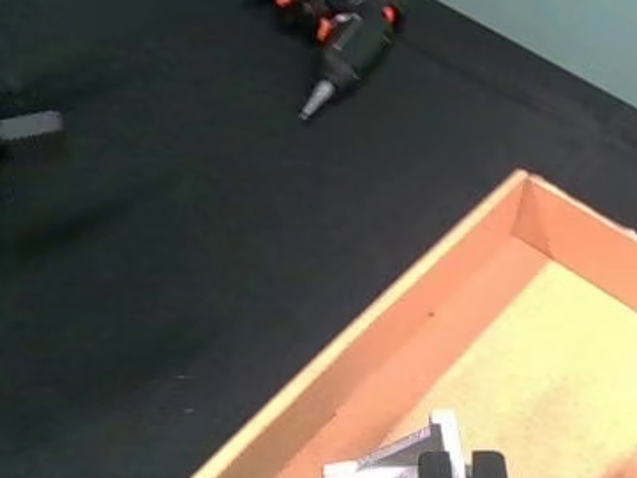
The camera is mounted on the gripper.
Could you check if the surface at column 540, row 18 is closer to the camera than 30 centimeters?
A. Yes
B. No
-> B. No
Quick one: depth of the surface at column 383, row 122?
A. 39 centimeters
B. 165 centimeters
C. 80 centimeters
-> A. 39 centimeters
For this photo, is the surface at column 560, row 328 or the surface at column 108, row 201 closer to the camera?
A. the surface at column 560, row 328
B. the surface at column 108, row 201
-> A. the surface at column 560, row 328
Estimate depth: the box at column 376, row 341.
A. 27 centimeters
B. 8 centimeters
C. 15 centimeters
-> A. 27 centimeters
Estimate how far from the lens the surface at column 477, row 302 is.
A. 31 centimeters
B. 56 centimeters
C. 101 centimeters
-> A. 31 centimeters
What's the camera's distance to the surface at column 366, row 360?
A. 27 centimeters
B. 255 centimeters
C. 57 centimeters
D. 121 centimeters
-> A. 27 centimeters
